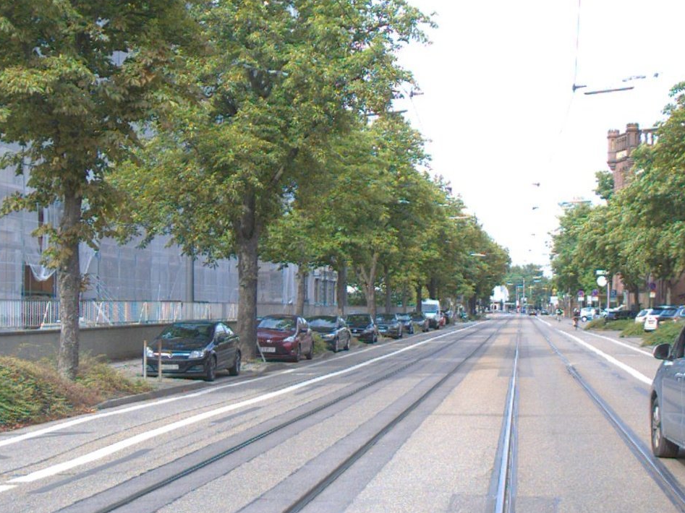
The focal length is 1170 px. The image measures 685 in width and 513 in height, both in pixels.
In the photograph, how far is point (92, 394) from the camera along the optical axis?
20.3 meters

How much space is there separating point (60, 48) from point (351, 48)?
14.1m

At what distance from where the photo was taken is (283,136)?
3468 cm

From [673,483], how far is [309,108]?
21.6 m

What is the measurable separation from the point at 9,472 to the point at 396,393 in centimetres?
1111

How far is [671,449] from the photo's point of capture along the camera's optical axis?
12062 millimetres

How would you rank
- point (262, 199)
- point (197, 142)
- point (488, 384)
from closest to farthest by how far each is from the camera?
point (488, 384)
point (197, 142)
point (262, 199)

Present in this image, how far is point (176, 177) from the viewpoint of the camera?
30396mm

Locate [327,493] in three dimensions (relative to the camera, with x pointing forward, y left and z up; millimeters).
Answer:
(9735, 128, -1891)

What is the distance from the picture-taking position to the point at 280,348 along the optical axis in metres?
38.0

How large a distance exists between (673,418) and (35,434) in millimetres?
8324

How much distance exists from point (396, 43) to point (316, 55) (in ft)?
8.96

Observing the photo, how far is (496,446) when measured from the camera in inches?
519

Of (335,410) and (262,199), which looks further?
(262,199)

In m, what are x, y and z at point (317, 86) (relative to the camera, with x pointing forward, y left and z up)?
(31.22, 0.69, 4.32)

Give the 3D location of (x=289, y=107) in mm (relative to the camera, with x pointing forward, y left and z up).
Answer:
(37827, 1721, 4585)

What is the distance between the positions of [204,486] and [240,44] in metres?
25.0

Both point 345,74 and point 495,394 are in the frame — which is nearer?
point 495,394

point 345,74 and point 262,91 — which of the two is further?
point 262,91

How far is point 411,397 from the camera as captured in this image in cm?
2096

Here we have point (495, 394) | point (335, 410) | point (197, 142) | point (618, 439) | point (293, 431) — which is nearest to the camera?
point (618, 439)

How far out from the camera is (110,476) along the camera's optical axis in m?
11.0

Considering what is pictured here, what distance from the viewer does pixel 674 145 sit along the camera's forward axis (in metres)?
39.6
